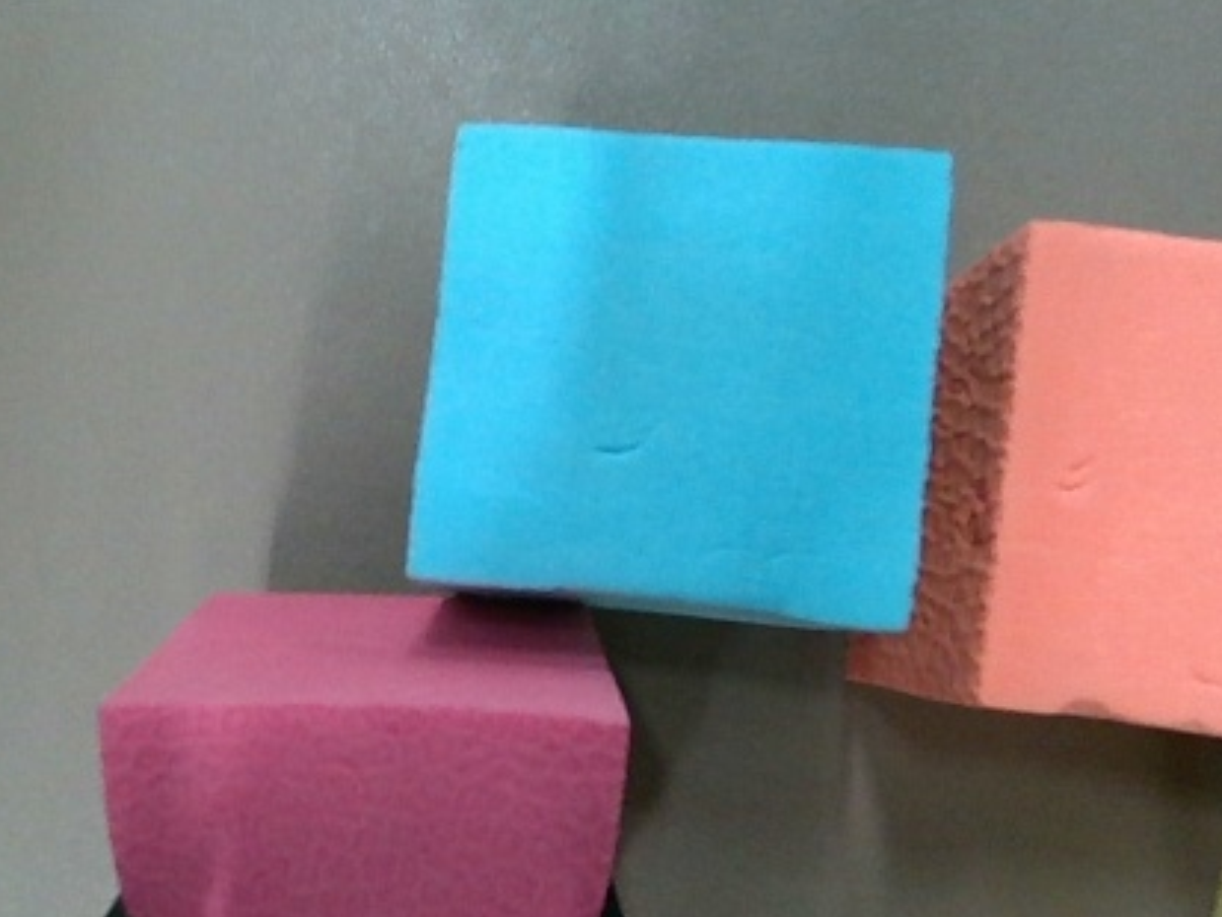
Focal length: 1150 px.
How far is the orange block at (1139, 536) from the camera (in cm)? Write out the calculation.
Actual size ~ 5.7 cm
Edge pixels: (1114, 717), (1183, 237)
Apparent size = sqrt((1183 - 1114)**2 + (717 - 237)**2) = 485 px
Depth = focal length * actual size / apparent size = 1150 * 5.7 / 485 = 13.5 cm
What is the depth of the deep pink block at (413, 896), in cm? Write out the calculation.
Actual size ~ 5.3 cm
Edge pixels: (122, 882), (598, 906)
Apparent size = sqrt((598 - 122)**2 + (906 - 882)**2) = 477 px
Depth = focal length * actual size / apparent size = 1150 * 5.3 / 477 = 12.8 cm
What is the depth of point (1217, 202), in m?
0.191
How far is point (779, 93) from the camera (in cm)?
20.0
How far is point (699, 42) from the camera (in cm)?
20.3
